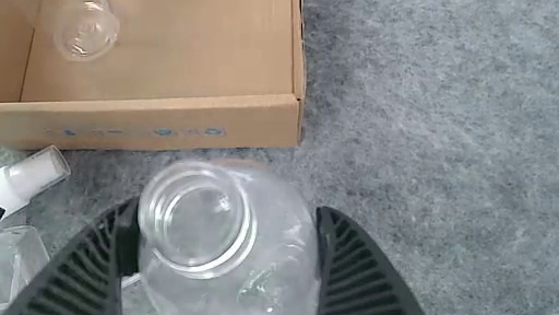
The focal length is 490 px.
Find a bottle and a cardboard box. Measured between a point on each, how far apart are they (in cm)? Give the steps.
Bottle: pixel (229, 252), depth ≈ 12.6 cm
Cardboard box: pixel (202, 71), depth ≈ 34.4 cm
Difference across the image ≈ 7.8 cm
Depth difference = 34.4 - 12.6 = 21.8 cm
Total distance = √(difference across the image² + depth difference²) = √(7.8² + 21.8²) = 23.2 cm
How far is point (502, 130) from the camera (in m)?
0.304
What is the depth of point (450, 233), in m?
0.285
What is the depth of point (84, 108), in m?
0.261
